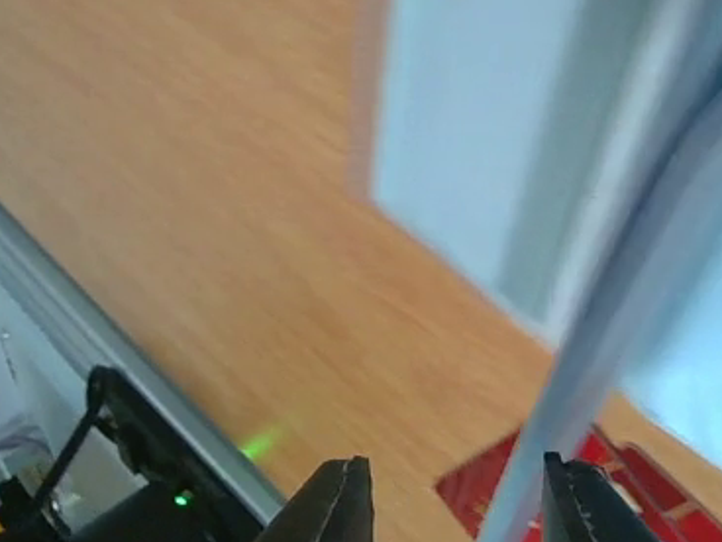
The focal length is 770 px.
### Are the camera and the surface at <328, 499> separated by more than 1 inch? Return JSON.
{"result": true}

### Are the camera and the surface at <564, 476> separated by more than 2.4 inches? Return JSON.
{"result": true}

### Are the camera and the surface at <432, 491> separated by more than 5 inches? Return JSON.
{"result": true}

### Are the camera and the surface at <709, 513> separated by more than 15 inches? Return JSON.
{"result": false}

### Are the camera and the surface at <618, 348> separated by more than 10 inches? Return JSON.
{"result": false}

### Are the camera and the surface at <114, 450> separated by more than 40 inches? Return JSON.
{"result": false}

